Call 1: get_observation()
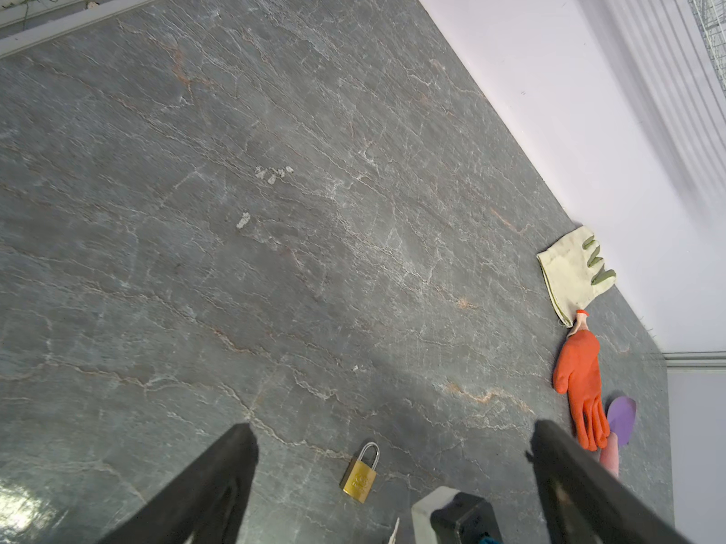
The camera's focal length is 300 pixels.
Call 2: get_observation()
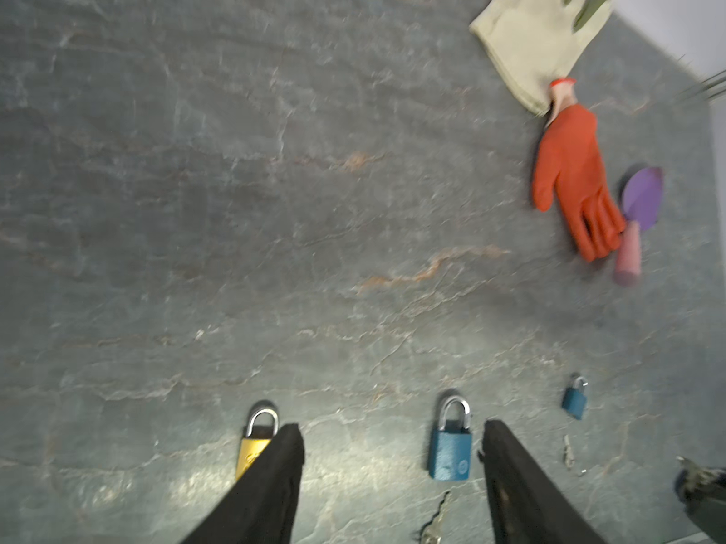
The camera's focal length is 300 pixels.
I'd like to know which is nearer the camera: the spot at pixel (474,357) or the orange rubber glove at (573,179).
the spot at pixel (474,357)
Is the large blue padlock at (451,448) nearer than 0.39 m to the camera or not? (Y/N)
Y
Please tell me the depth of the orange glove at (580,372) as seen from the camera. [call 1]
0.469 m
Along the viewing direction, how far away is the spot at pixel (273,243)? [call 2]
0.238 m
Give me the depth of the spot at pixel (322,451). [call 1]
0.265 m
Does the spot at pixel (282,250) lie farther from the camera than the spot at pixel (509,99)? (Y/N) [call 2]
N
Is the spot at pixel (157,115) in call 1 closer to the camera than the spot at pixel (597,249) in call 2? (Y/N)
Y
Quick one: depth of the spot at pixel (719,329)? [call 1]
0.653 m
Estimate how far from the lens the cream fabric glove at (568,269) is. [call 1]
0.539 m
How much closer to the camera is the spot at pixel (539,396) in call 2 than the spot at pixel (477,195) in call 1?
0.148 m
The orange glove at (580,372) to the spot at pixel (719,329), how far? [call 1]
0.523 m
